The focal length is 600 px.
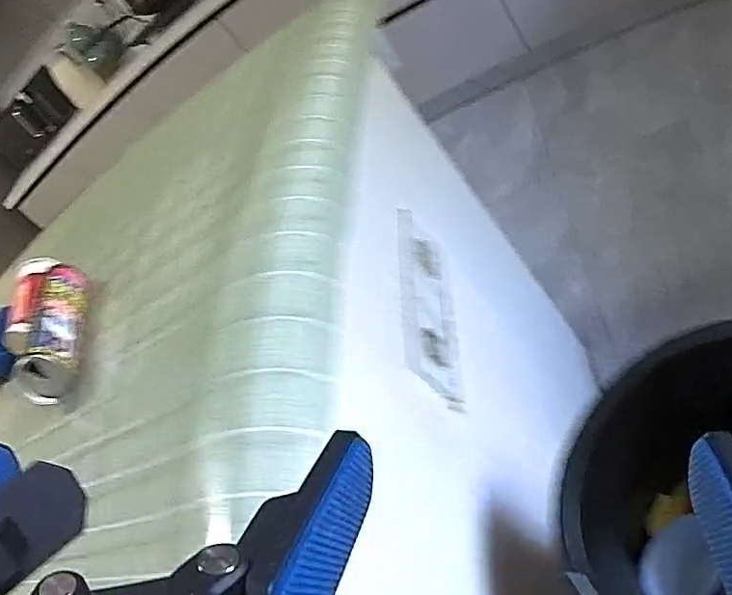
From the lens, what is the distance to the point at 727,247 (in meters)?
1.077

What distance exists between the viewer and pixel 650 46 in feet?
5.094

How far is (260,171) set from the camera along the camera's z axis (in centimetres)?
48.2

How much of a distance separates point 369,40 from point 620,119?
113.2 cm

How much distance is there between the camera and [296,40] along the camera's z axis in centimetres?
64.6

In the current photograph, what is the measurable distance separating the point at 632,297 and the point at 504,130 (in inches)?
30.52

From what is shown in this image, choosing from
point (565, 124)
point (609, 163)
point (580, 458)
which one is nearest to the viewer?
point (580, 458)

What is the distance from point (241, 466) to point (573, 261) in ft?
3.801

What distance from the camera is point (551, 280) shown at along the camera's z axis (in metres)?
1.323

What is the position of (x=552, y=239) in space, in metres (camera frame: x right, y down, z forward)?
(0.450, -0.142, 1.386)

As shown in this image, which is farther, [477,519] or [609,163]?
[609,163]

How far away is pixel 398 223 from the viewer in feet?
1.748

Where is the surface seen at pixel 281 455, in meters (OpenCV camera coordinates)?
(-0.046, 0.079, 0.295)

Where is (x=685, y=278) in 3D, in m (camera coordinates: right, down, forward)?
(0.662, -0.040, 1.109)

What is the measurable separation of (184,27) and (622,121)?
137.3 centimetres

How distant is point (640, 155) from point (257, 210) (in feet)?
4.032

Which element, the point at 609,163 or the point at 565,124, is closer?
the point at 609,163

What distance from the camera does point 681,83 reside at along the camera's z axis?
140.0cm

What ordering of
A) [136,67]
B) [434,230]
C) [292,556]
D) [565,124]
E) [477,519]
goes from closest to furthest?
1. [292,556]
2. [477,519]
3. [434,230]
4. [565,124]
5. [136,67]

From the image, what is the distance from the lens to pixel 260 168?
0.484m

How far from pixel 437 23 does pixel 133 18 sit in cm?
132.9

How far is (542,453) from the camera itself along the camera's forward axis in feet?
2.018
